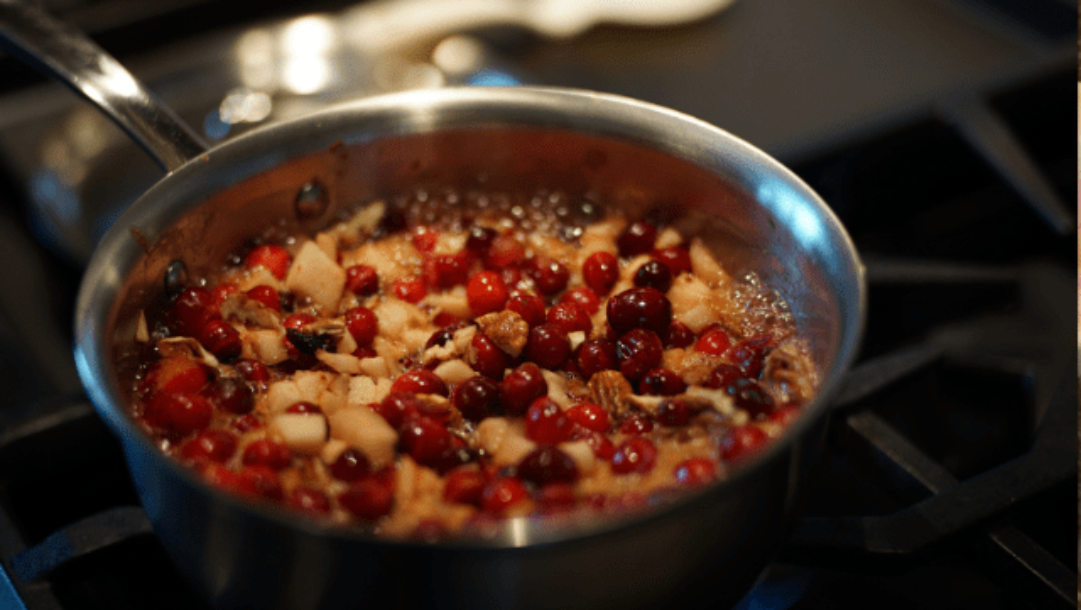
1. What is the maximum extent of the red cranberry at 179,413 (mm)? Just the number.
16
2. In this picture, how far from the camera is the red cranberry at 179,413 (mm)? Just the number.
288
